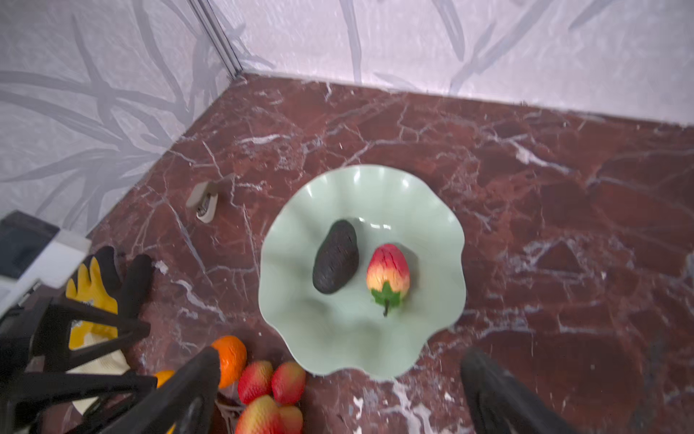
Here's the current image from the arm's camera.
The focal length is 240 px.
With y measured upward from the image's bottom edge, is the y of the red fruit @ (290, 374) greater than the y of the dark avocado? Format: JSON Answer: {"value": "no"}
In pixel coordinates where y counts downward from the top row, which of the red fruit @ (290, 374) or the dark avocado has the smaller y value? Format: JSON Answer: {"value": "the dark avocado"}
